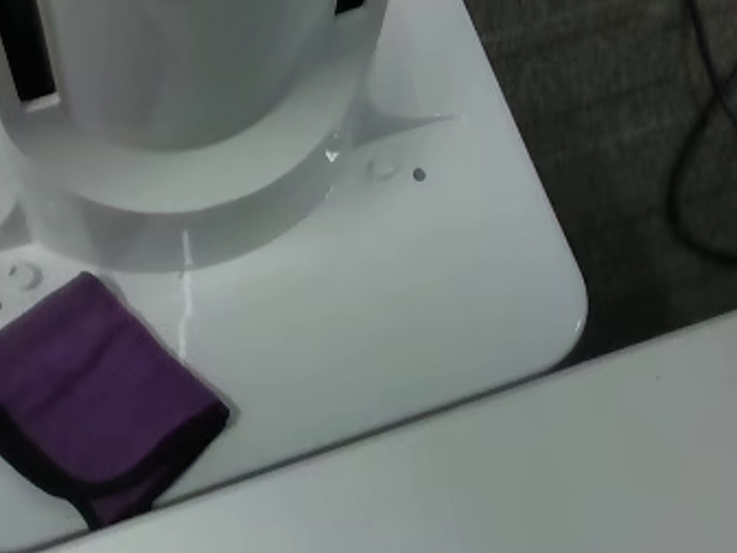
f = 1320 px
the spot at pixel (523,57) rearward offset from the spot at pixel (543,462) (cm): 91.1
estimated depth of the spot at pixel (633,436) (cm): 22.1
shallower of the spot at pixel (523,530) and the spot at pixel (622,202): spot at pixel (523,530)
